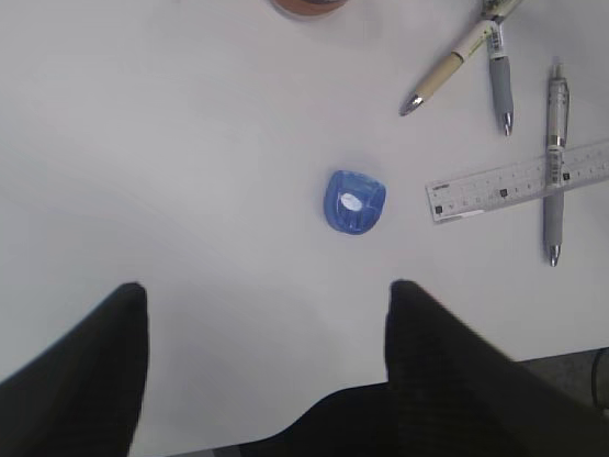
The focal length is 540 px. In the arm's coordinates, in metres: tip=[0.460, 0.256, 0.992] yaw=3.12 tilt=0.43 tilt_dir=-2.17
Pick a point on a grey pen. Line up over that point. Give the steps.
Grey pen: at (559, 92)
Spot straight below the gripper: (174, 223)
Error right in the image ≈ 0.280 m
Error up in the image ≈ 0.095 m
Image right, in the arm's axes = (cos(yaw), sin(yaw)) = (cos(3.12), sin(3.12)) = (-1.000, 0.022)
Image up, in the arm's axes = (-sin(yaw), cos(yaw)) = (-0.022, -1.000)
Move = error right * image right + error up * image up = 0.280 * (-1.000, 0.022) + 0.095 * (-0.022, -1.000) = (-0.282, -0.089) m
Target = tip + move = (0.460, 0.256) + (-0.282, -0.089) = (0.178, 0.167) m
Length of the move = sqrt((-0.282)^2 + (-0.089)^2) = 0.296 m
Lined up before the move (within 0.02 m)? 0.296 >= 0.02, so no
